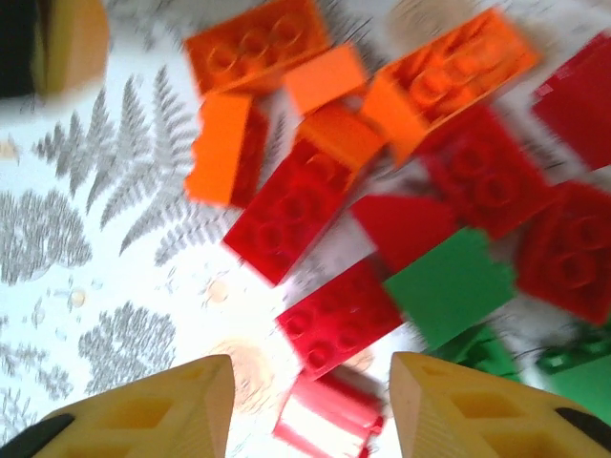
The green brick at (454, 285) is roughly 3.7 centimetres across.
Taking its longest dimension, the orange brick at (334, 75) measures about 3.1 centimetres.
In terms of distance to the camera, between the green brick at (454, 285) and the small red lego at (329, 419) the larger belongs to the small red lego.
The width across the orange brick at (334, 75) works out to 2.0 centimetres.
